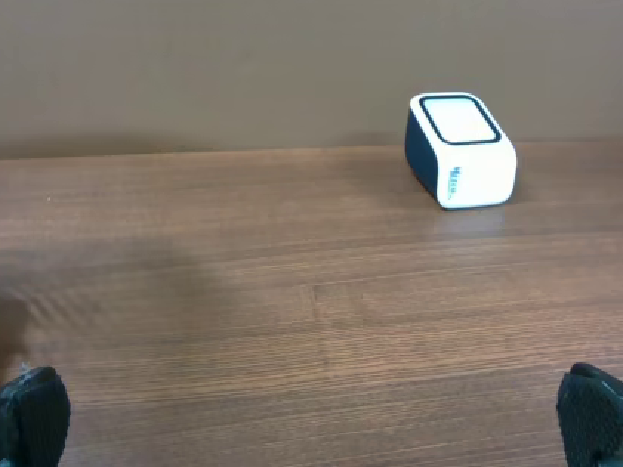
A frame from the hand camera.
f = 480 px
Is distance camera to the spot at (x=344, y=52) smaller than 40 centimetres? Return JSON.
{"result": false}

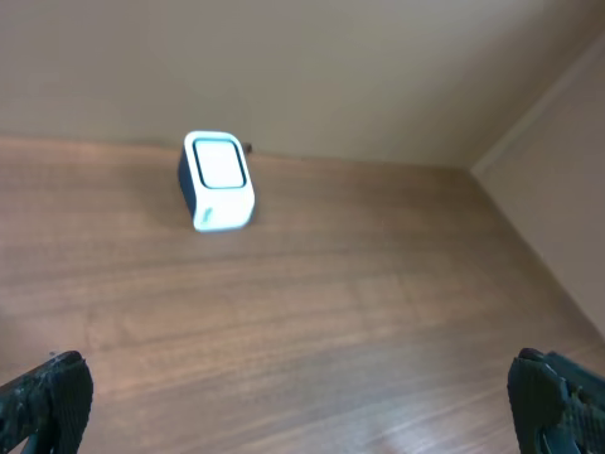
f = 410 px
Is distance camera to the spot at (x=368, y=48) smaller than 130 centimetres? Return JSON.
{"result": true}

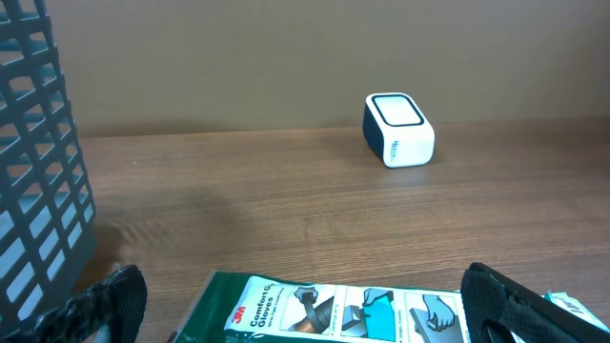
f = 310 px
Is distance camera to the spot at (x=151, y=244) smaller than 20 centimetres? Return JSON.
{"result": false}

